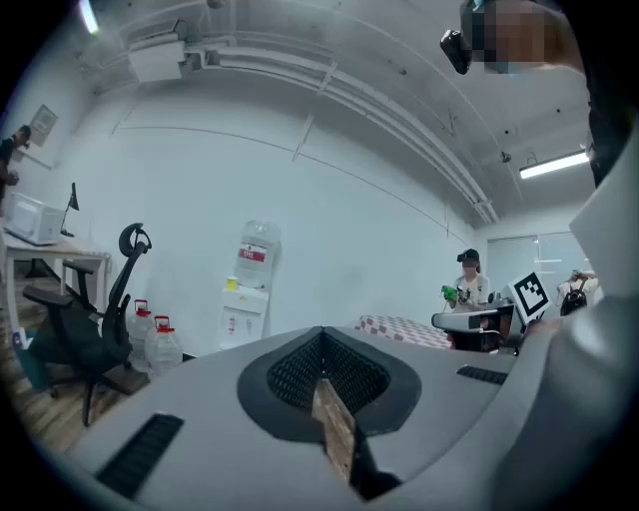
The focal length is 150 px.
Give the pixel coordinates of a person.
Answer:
(467, 283)

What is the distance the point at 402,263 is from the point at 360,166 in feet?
3.986

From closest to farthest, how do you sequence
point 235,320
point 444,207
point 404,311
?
point 235,320
point 404,311
point 444,207

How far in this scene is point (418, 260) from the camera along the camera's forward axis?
5.649 feet

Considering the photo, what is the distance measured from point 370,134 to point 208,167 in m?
1.907

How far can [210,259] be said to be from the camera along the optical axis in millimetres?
1040

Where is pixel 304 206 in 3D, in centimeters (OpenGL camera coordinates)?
(-14.4, 43.9, -129.5)

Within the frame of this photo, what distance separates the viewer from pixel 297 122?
4.223ft

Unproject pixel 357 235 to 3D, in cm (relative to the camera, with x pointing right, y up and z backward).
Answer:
(37.1, 20.1, -145.1)

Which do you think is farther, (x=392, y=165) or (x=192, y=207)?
(x=392, y=165)

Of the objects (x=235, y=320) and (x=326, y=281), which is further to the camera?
(x=326, y=281)

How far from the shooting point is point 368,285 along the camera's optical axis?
1.462 metres

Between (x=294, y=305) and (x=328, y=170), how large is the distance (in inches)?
52.33

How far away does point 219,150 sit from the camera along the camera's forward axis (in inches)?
41.74

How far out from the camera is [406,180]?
1735mm

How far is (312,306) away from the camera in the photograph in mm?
1278

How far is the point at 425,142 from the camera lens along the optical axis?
4.186ft

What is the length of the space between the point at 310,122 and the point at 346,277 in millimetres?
1701
